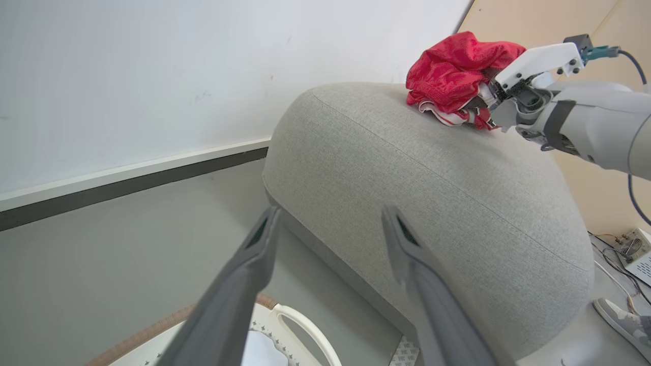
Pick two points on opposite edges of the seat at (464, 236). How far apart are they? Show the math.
Real size ~ 53.1 cm
Edges: (268, 152), (590, 290)
Apparent size = sqrt((590 - 268)**2 + (290 - 152)**2) = 350 px
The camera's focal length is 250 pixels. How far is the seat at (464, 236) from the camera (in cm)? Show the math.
Depth = focal length * real size / apparent size = 250 * 53.1 / 350 = 37.9 cm
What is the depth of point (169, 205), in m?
0.546
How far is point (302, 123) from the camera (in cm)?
43.0
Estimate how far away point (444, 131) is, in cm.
41.2
